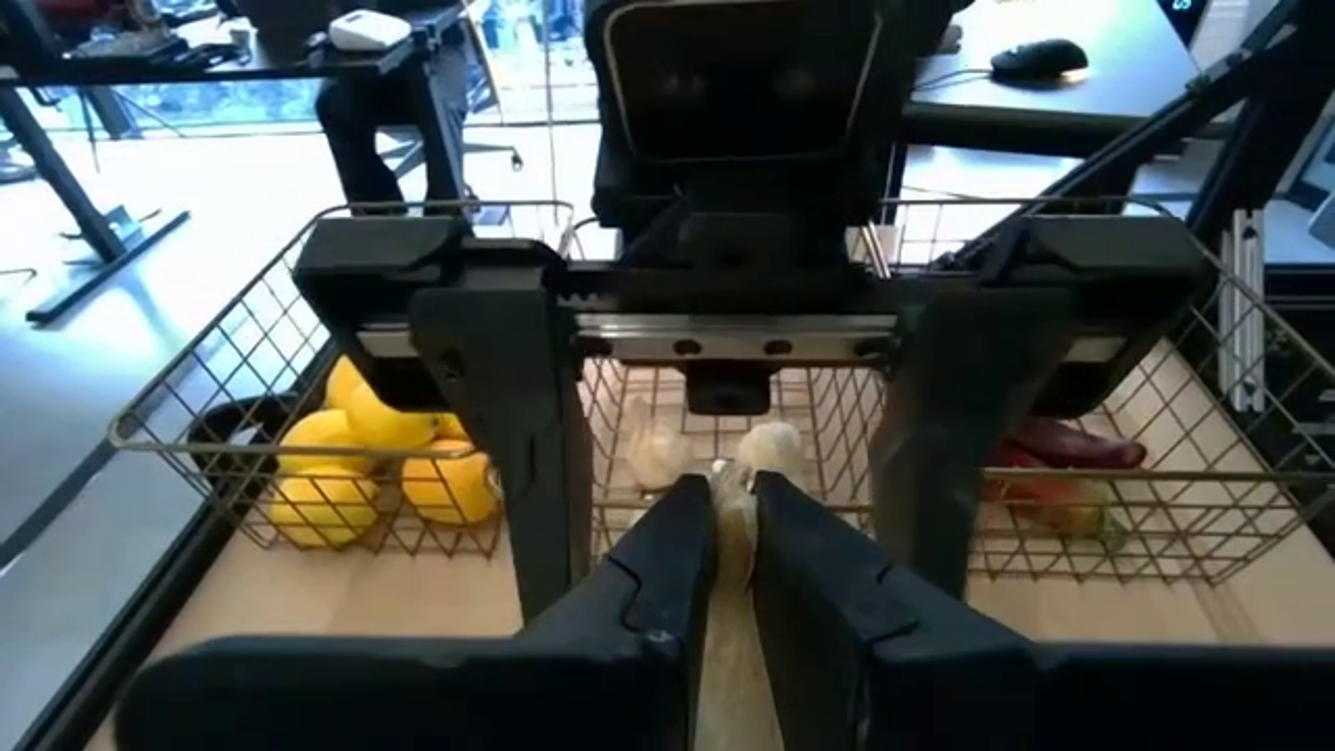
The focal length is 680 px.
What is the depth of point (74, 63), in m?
1.704
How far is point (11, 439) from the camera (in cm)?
185.2
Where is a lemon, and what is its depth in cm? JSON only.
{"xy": [322, 512], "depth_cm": 42.4}
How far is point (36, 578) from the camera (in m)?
1.477
